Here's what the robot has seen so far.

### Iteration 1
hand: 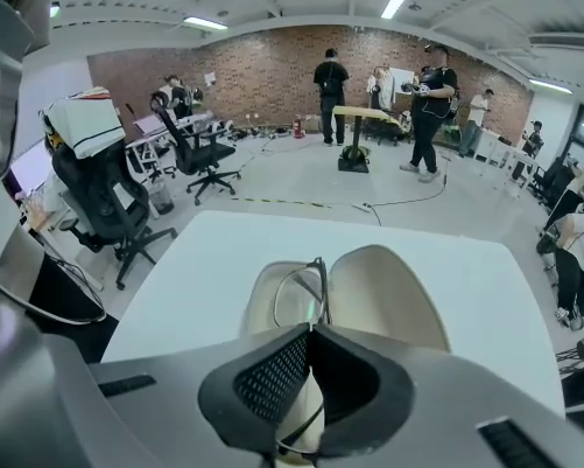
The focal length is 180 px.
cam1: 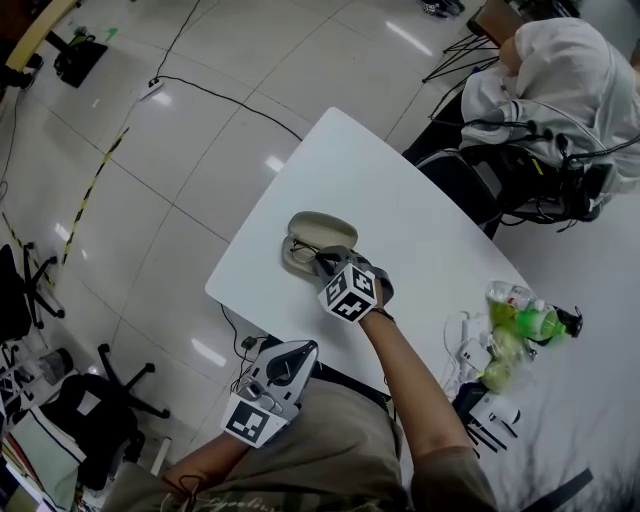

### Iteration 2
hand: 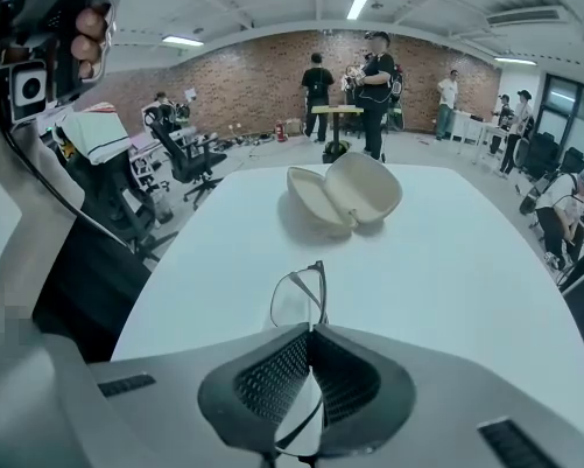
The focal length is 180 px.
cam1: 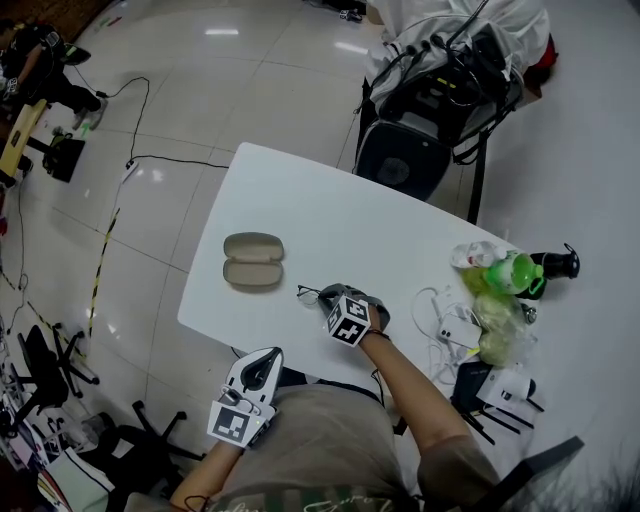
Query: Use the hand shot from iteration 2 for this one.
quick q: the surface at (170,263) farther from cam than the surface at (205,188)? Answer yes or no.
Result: no
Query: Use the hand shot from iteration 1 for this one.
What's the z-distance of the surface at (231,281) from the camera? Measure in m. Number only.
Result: 0.21
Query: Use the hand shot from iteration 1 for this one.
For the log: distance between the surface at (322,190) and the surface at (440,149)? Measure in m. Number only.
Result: 3.55
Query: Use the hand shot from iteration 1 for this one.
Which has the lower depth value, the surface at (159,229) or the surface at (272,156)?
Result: surface at (159,229)
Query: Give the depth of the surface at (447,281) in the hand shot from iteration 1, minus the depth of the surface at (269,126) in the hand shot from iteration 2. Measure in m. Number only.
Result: -3.98
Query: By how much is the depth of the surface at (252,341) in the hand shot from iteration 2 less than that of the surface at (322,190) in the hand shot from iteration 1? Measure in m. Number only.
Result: 1.77
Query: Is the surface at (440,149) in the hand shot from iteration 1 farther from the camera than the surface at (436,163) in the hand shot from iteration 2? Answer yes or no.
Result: yes
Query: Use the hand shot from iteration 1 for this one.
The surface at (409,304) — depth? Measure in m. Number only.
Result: 0.12
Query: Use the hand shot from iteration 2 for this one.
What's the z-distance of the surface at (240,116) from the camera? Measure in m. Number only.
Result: 4.11
